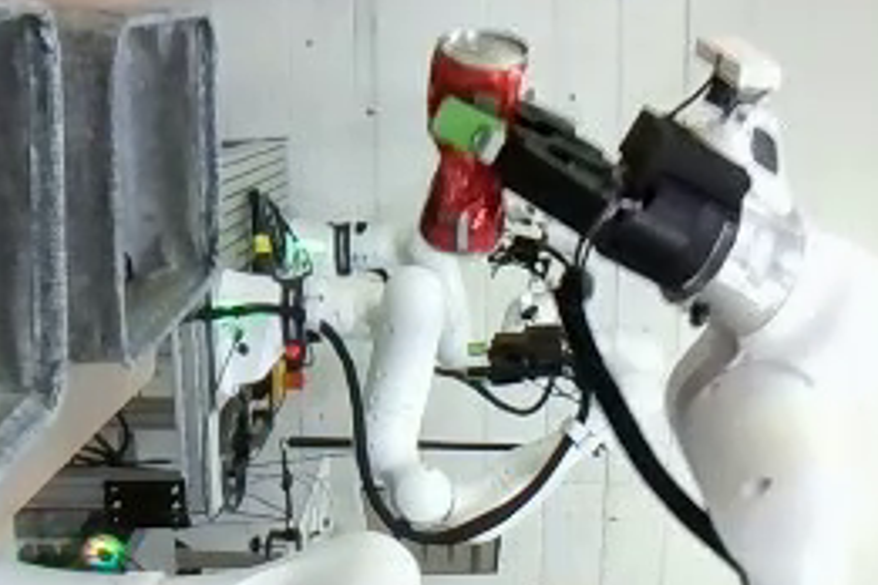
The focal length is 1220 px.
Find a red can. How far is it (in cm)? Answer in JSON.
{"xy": [476, 62], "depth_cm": 62.0}
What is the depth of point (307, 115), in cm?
326.0
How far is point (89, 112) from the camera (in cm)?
69.5
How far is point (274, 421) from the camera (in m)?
2.443
